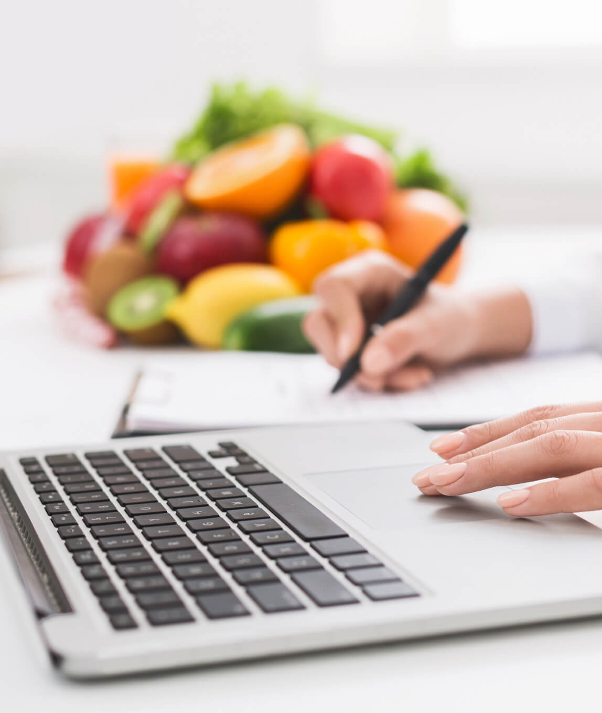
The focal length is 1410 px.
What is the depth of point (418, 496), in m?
0.638
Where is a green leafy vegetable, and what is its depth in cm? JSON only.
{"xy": [264, 114], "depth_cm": 113.4}
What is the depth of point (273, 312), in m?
0.925
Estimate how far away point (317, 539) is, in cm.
59.3
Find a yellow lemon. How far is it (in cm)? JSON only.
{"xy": [225, 299], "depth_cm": 93.7}
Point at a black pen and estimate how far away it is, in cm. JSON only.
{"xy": [404, 299], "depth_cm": 86.7}
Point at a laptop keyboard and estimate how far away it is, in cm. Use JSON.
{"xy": [200, 536], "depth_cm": 59.9}
